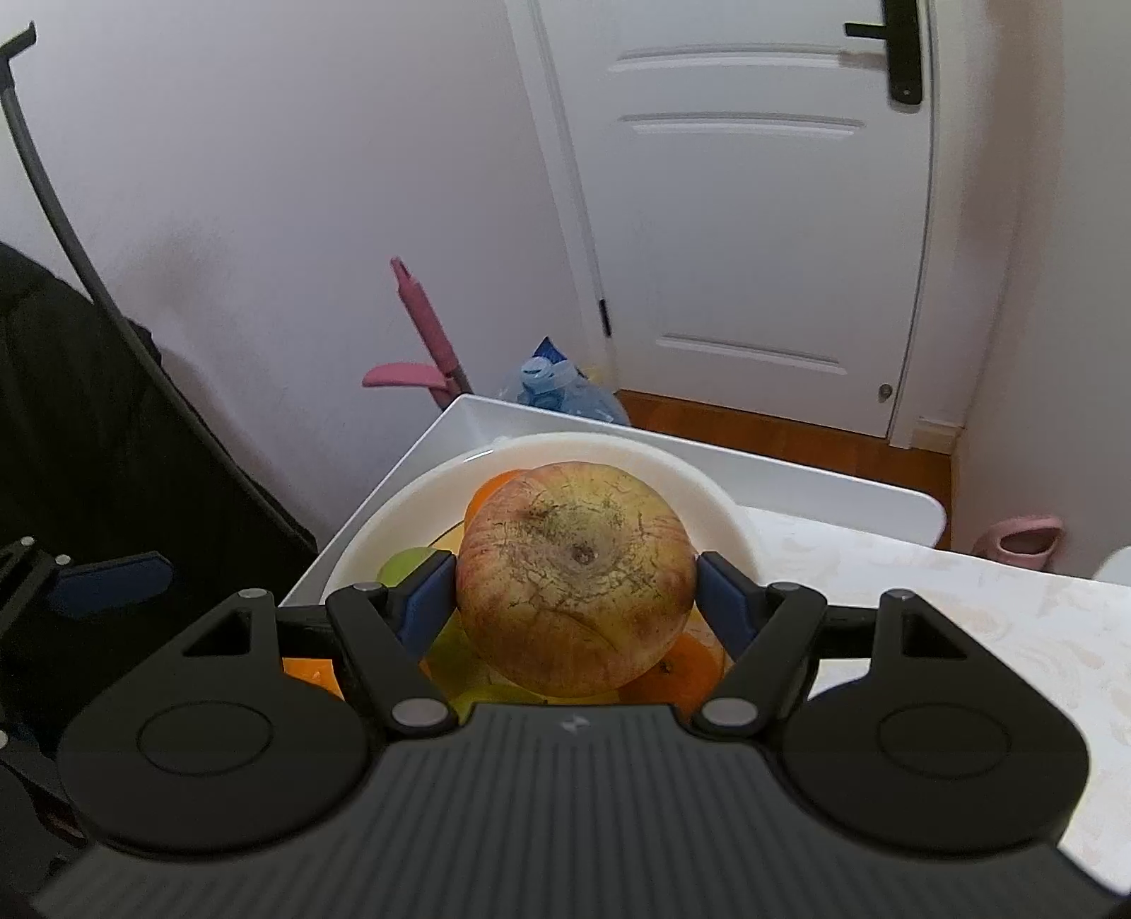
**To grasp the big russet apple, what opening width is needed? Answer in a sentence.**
The physical width of the big russet apple comes out to 0.058 meters.

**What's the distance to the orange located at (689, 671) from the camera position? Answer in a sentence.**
The orange located at (689, 671) has a depth from the camera of 0.174 meters.

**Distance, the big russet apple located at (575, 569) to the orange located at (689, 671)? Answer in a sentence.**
The estimated distance from the orange located at (689, 671) to the big russet apple located at (575, 569) is 0.090 meters.

